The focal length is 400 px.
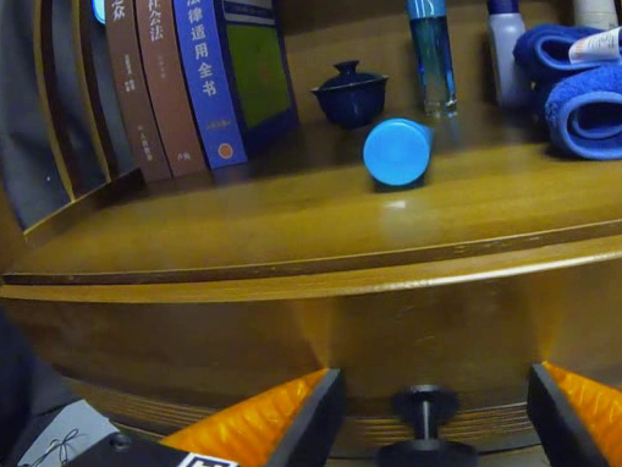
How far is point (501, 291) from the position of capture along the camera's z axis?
11.2 centimetres

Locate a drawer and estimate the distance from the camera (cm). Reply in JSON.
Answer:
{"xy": [497, 329], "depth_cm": 11.8}

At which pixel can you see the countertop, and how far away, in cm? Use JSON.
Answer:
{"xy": [424, 219], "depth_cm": 15.4}

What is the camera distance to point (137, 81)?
0.367 metres

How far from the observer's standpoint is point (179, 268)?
16.9 cm

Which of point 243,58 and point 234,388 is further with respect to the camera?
point 243,58

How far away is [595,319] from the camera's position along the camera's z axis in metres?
0.108

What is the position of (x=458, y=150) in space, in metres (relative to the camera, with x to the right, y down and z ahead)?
(0.094, -0.062, 0.241)

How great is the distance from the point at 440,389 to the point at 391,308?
1.77 inches

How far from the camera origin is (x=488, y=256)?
0.403 feet

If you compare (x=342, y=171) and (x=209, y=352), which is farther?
(x=342, y=171)

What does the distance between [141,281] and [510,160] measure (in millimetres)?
207

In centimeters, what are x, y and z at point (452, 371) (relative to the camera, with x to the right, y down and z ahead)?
(4.8, 5.8, 13.0)

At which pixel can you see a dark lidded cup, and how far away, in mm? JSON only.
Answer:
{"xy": [350, 93], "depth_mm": 382}

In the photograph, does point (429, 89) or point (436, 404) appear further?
point (429, 89)

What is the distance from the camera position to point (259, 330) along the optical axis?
143 mm

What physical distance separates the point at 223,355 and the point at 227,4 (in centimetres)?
37.4

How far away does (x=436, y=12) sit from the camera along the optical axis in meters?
0.341

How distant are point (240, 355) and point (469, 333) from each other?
0.290 ft

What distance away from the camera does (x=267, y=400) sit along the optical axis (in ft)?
0.404
